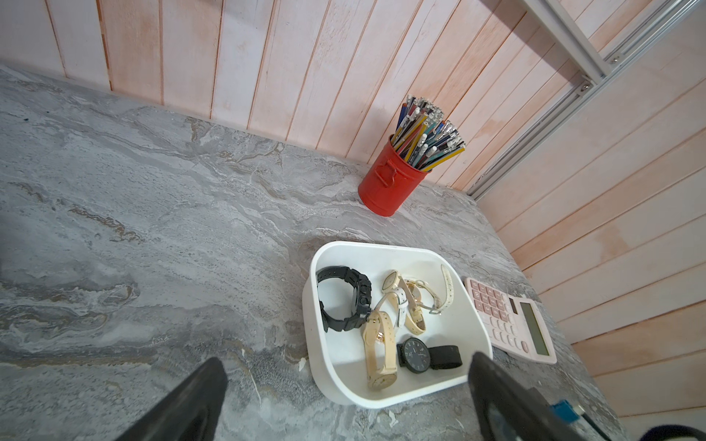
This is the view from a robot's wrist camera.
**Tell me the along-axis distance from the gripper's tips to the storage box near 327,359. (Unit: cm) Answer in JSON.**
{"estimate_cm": 7.9}

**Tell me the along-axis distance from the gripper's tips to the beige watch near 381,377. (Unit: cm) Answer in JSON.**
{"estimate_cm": 10.4}

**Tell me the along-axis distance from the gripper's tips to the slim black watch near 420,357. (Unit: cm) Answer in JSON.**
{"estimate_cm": 14.9}

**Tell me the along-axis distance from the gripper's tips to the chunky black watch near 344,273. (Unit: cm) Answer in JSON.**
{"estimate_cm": 20.3}

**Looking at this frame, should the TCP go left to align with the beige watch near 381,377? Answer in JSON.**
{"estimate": false}

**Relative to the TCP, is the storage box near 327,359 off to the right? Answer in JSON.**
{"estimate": false}

